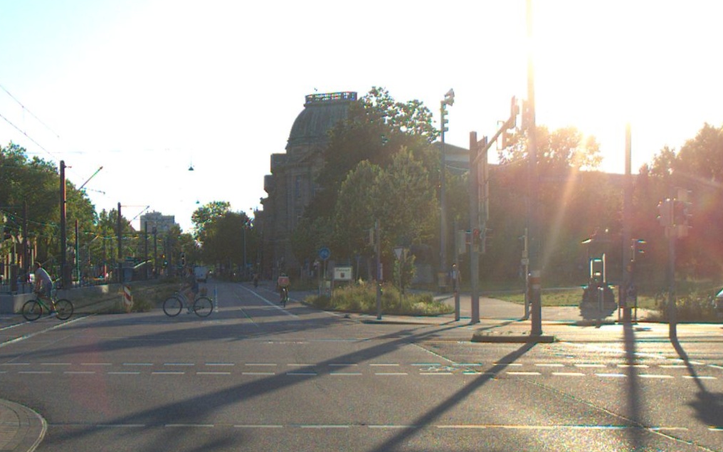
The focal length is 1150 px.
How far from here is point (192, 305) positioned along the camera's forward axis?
139ft

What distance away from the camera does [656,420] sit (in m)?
12.7

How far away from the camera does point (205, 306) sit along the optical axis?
42426 mm

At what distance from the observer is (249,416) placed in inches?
488

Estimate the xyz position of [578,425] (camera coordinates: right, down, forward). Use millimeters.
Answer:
(2246, 1978, 12155)

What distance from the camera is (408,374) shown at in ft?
59.1

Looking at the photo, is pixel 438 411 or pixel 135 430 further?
pixel 438 411

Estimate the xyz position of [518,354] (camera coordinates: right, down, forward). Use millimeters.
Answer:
(2991, 2347, 22329)

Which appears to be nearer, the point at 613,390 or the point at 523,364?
the point at 613,390

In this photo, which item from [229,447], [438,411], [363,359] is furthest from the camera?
[363,359]

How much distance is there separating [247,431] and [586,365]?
32.6 ft

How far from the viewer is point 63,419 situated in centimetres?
1191

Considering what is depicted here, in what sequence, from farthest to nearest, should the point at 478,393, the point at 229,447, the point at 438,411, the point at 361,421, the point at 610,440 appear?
the point at 478,393
the point at 438,411
the point at 361,421
the point at 610,440
the point at 229,447

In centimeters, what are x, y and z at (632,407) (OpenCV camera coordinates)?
(318, 204, 1383)

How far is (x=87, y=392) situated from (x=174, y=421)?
3.46 m

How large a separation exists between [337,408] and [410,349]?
10364 millimetres

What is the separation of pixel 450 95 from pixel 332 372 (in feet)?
190

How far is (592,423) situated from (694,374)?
710 cm

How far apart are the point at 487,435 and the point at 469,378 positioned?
238 inches

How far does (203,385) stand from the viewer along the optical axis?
15.9 meters

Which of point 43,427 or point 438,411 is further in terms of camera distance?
point 438,411

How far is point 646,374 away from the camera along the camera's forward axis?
18.4 m

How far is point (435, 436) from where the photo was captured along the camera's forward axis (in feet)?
36.3
